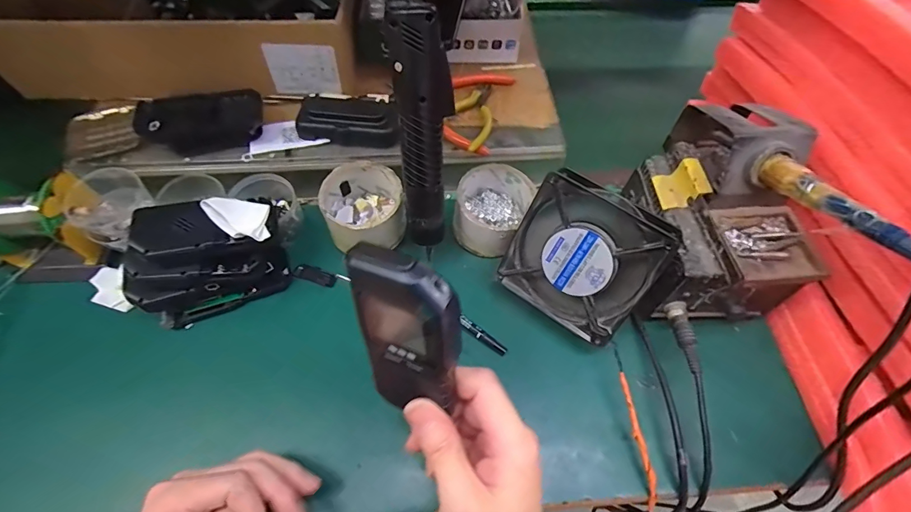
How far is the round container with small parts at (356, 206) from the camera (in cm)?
44.3
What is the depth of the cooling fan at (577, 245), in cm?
38.9
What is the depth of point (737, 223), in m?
0.32
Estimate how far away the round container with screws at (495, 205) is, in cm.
44.8
